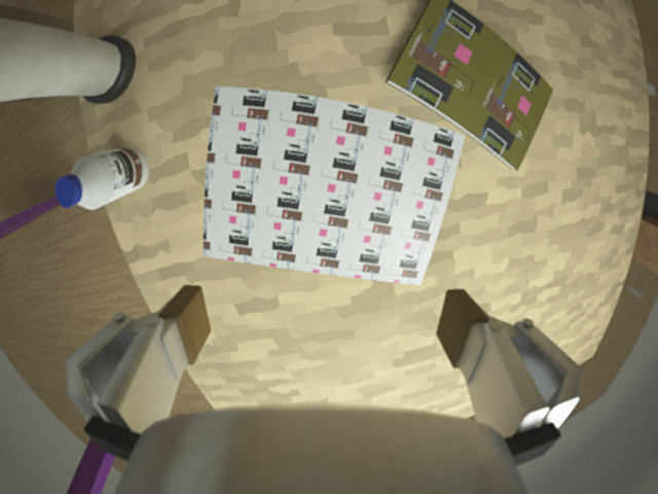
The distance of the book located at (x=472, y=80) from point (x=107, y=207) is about 49.4 cm.
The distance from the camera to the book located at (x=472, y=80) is 25.6 cm.
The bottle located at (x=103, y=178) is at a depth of 20.6 cm.
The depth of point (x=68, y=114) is 93.3 cm.
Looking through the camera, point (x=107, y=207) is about 30.2 cm away.
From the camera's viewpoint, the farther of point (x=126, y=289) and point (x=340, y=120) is point (x=126, y=289).
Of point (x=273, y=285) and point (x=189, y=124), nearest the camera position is point (x=189, y=124).
